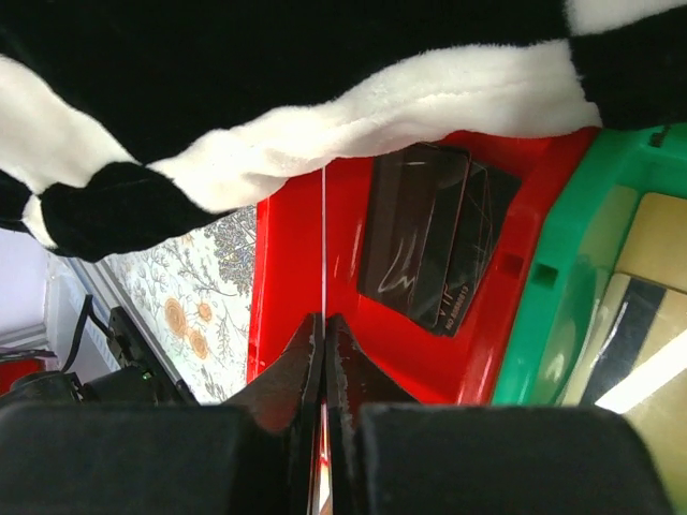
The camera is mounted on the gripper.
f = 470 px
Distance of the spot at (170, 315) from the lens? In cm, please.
Around 45.1 cm.

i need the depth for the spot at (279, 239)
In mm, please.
Around 214 mm.

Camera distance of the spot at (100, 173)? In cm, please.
Around 20.5 cm.

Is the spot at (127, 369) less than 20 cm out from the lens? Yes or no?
No.

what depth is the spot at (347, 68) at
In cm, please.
Around 11.0 cm.

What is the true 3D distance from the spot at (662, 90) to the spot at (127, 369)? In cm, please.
Around 50.1 cm.

